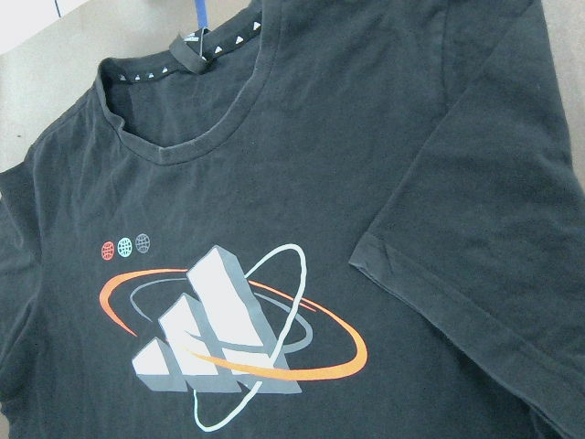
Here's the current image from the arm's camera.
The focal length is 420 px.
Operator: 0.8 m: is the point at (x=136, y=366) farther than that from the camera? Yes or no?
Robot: no
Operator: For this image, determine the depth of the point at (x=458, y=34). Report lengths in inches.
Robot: Around 11 in.
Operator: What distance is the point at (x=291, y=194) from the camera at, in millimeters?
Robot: I'd estimate 313 mm.
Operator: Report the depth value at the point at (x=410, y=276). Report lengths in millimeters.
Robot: 265 mm from the camera.
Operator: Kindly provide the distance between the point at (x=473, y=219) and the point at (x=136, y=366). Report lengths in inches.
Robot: Looks like 12 in.
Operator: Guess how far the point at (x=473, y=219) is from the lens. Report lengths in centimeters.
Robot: The point at (x=473, y=219) sits about 25 cm away.
